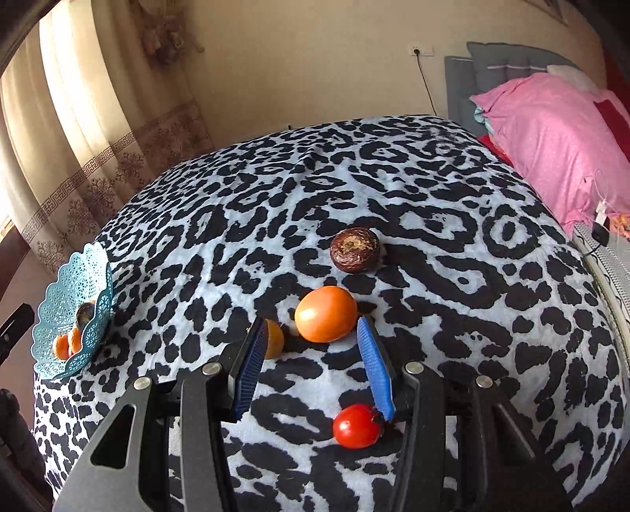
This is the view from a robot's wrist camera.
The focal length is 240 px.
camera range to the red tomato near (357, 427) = 4.1 inches.
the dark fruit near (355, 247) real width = 1.6 inches.
